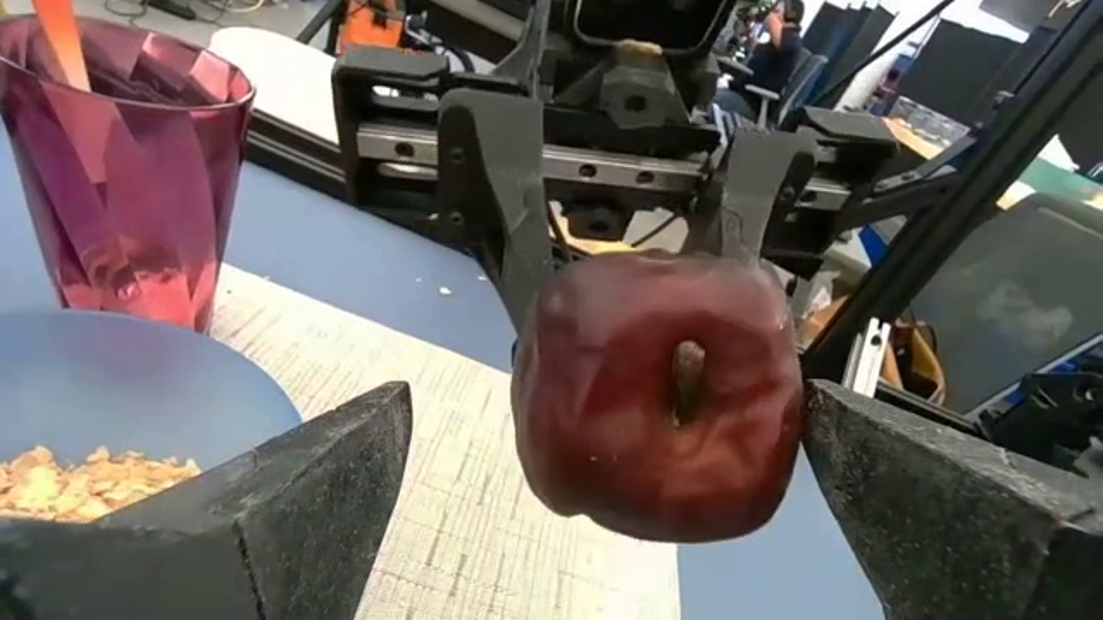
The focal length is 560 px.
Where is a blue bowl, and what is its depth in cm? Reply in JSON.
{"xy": [121, 381], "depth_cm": 24.0}
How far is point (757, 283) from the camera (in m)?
0.104
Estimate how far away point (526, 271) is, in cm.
15.9
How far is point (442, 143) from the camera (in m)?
0.169
